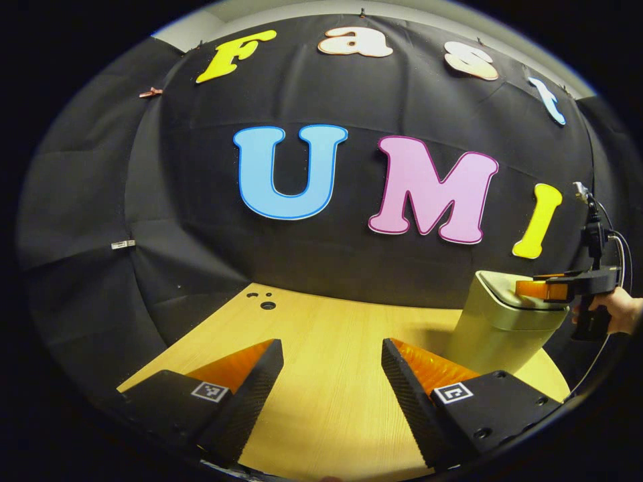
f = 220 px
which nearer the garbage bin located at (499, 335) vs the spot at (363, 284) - the garbage bin located at (499, 335)
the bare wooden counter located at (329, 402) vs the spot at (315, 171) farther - the spot at (315, 171)
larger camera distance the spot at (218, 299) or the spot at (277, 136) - the spot at (218, 299)
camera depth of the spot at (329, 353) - 19 in
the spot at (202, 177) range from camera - 23 in
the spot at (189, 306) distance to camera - 28 in
